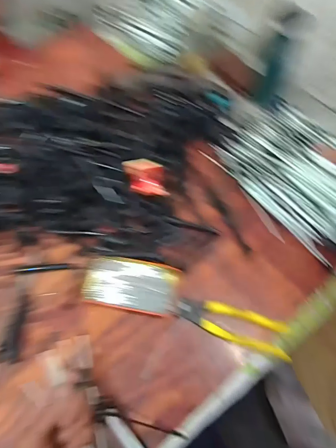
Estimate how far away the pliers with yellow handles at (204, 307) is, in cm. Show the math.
Endpoints: (177, 314), (284, 351)
Physical size ≈ 16.4 cm
Size in the image = sqrt((284 - 177)^2 + (351 - 314)^2) = 113 px
Focal length ≈ 280 px
Distance = focal length * physical size / size in the image = 280 * 16.4 / 113 = 40.6 cm
